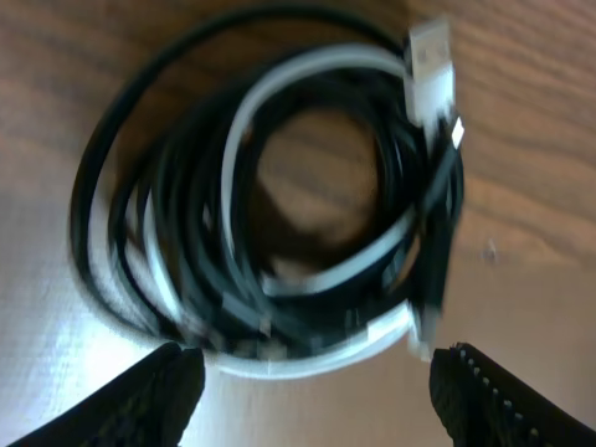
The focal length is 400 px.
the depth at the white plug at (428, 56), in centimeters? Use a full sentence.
The z-distance from the camera to the white plug at (428, 56) is 10.8 centimeters.

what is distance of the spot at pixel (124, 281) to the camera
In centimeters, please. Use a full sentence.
The estimated depth of the spot at pixel (124, 281) from the camera is 13.5 centimeters.

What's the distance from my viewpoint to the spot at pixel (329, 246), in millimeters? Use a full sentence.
From the viewpoint of this photo, the spot at pixel (329, 246) is 157 millimeters away.

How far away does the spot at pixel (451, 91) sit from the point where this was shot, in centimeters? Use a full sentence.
Looking through the camera, the spot at pixel (451, 91) is about 11.1 centimeters away.

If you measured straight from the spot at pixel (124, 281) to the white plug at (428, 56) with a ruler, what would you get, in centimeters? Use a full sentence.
The Euclidean distance from the spot at pixel (124, 281) to the white plug at (428, 56) measures 11.6 centimeters.

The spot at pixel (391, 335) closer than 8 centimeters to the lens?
No.

